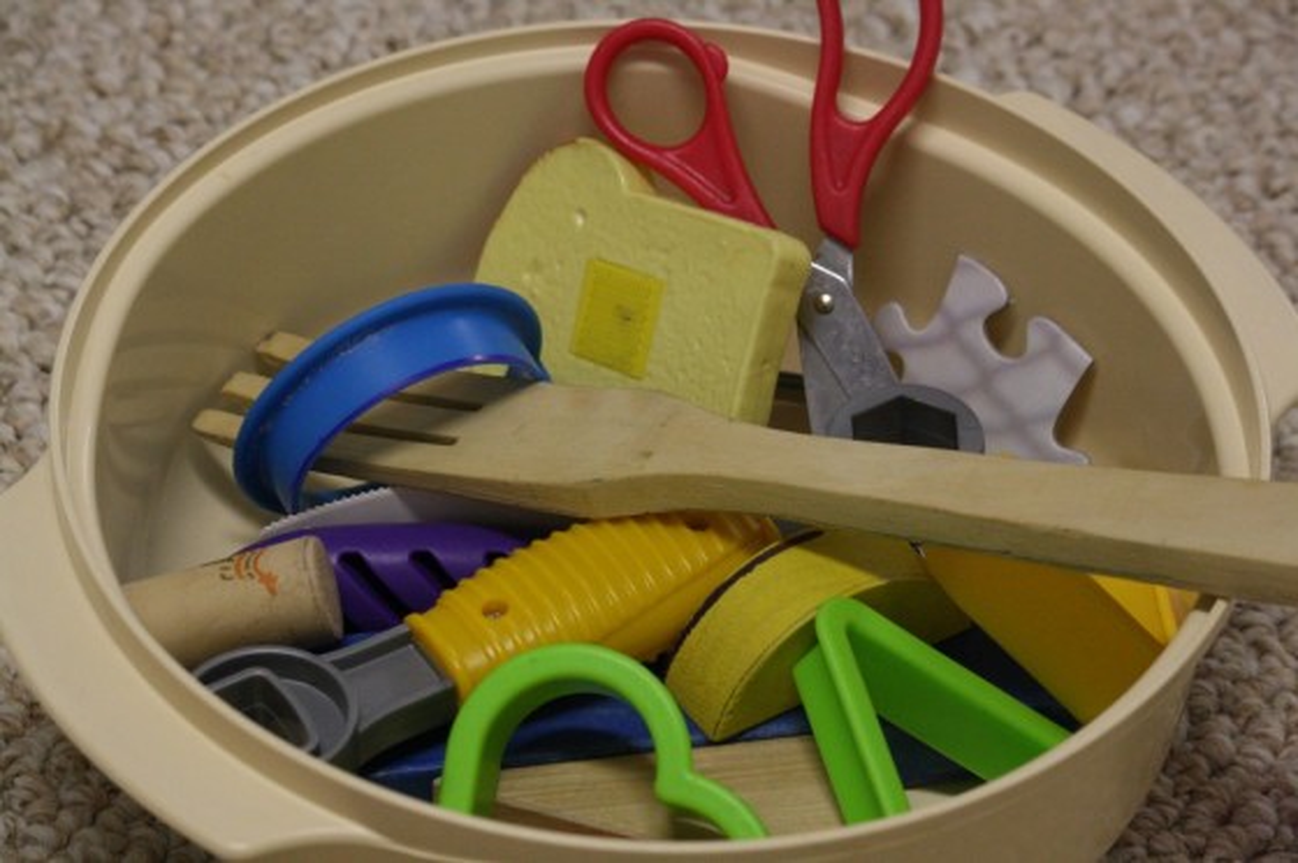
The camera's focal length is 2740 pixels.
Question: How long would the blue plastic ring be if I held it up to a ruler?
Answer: Probably 73 mm.

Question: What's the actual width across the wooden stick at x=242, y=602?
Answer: Roughly 19 mm.

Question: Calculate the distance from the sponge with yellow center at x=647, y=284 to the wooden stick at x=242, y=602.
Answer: It comes to 129 mm.

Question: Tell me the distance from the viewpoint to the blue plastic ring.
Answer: I'd estimate 611 mm.

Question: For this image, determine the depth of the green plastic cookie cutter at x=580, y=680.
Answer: Roughly 565 mm from the viewpoint.

